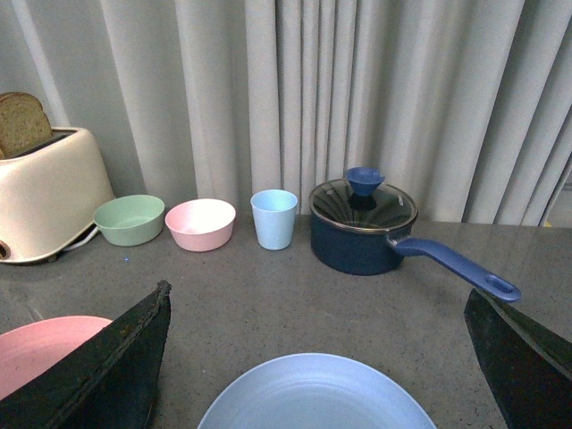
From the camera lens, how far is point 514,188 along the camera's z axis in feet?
2.12

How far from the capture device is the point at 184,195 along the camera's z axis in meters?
0.74

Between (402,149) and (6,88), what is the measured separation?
0.70m

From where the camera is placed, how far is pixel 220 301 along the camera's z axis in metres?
0.49

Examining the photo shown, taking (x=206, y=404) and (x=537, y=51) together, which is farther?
(x=537, y=51)

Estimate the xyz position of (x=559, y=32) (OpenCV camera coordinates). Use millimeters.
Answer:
(380, -259, 491)

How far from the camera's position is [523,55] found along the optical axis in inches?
20.85

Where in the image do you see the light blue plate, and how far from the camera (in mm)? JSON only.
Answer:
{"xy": [317, 397], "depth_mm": 360}

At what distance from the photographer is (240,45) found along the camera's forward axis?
0.57 meters

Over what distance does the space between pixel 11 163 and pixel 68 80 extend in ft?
0.66

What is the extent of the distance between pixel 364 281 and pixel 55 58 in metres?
0.62

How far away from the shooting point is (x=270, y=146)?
2.043 ft

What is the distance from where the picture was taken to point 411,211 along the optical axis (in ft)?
1.77

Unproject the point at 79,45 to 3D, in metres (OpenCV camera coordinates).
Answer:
(-0.347, -0.292, 0.592)

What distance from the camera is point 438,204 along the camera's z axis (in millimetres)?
690

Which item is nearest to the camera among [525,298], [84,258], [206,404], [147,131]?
[206,404]

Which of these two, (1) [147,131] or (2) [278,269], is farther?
(1) [147,131]

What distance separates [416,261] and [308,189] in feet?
0.75
